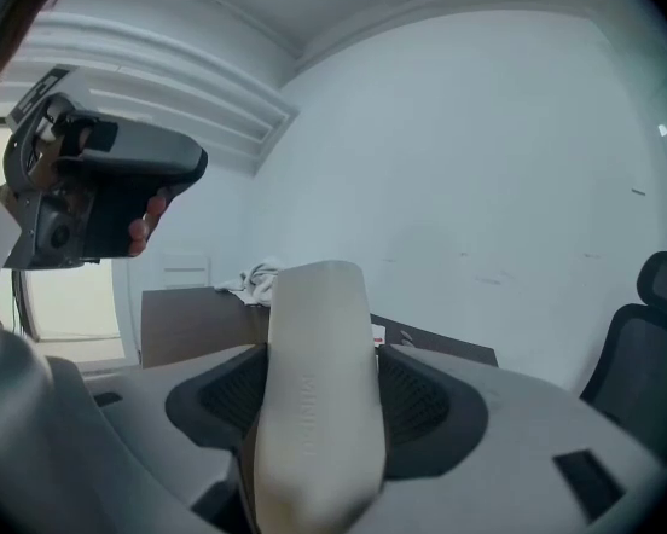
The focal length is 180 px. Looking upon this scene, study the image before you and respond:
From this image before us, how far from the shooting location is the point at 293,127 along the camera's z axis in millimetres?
1258

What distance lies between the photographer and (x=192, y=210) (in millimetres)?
1249

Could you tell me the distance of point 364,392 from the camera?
9.2 cm

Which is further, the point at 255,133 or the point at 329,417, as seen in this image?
the point at 255,133

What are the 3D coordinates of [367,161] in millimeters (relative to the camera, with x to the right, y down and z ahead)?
(190, -556, 879)

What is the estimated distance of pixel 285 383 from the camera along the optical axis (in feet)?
0.30

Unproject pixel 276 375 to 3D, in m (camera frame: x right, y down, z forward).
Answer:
(-0.031, 0.062, 0.093)

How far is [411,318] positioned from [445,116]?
3.098 feet

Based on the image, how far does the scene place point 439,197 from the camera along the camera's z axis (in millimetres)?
694

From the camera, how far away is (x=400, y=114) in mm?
753

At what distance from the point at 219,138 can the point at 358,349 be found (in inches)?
79.25

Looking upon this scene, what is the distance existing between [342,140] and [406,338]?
1104 millimetres

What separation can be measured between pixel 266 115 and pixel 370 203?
1.33 meters

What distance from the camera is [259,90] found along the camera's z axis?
36.15 inches

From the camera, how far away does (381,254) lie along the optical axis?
857 millimetres

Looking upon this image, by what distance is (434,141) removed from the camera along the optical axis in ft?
2.23

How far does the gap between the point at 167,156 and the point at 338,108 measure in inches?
53.02

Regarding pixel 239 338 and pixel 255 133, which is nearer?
pixel 239 338

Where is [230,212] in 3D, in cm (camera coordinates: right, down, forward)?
(-96.6, -51.1, 151.6)

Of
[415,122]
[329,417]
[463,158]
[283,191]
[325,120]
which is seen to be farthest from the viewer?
[283,191]

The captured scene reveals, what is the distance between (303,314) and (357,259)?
848mm

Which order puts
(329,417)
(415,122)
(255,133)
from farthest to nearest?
(255,133) → (415,122) → (329,417)

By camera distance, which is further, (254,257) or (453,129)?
(254,257)
